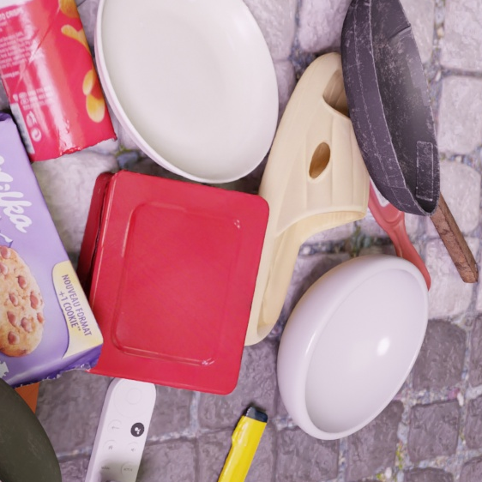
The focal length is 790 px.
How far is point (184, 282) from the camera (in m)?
0.547
